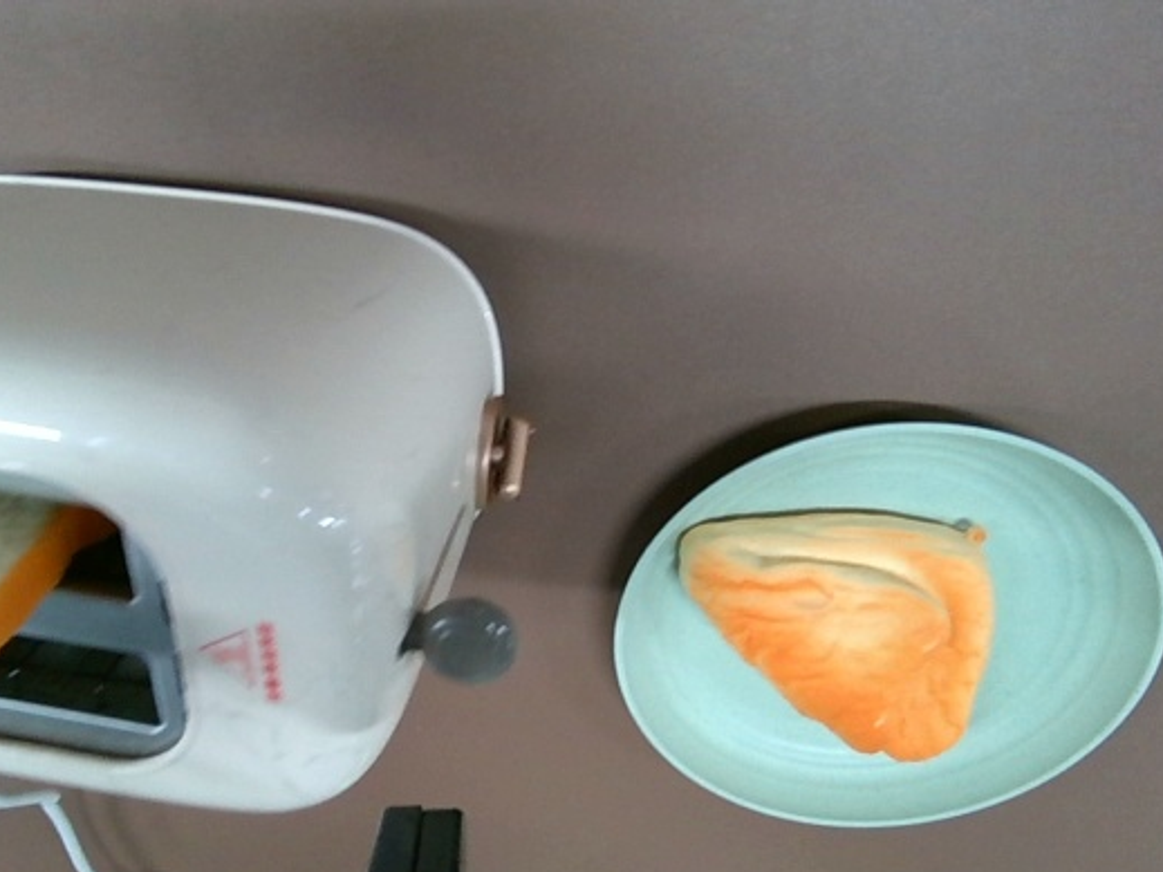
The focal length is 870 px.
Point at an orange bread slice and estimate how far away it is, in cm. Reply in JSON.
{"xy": [854, 628], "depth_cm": 30.6}
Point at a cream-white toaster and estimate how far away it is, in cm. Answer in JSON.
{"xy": [137, 471], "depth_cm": 17.6}
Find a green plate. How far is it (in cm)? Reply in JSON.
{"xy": [1070, 539], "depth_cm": 31.4}
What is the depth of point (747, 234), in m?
0.283
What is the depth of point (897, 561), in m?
0.307
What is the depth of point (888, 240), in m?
0.277
